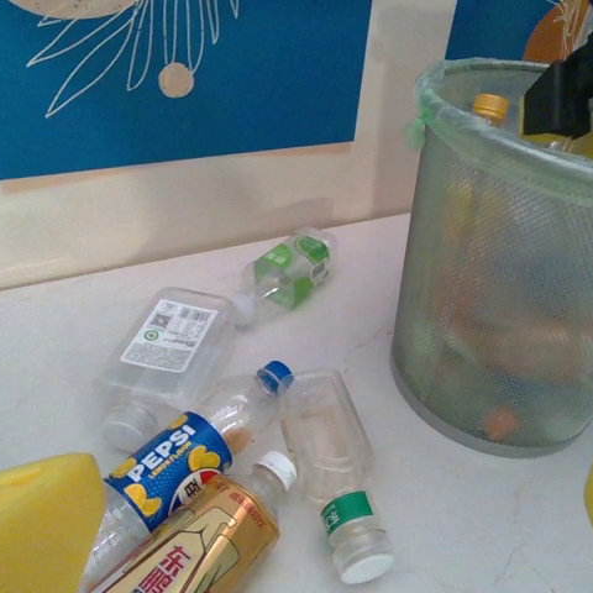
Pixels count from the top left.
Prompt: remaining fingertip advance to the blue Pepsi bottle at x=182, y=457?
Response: Approximately 19.2 centimetres.

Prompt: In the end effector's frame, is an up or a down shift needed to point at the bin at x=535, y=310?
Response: You'd move down.

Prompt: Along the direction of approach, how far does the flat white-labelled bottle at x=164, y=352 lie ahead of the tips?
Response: About 29.7 centimetres along the axis.

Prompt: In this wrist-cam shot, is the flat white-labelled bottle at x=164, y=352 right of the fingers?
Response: no

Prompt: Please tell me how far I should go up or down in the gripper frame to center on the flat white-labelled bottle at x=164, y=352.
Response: Go 16.0 centimetres down.

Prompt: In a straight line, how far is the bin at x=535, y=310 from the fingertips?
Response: Around 27.4 centimetres to the bin at x=535, y=310.

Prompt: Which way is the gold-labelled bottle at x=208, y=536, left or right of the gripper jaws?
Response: Easy: left.

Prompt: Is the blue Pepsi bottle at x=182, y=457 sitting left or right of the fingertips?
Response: Easy: left.

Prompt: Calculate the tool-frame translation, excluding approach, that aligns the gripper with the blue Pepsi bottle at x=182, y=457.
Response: Go 11.4 centimetres left and 18.2 centimetres down.

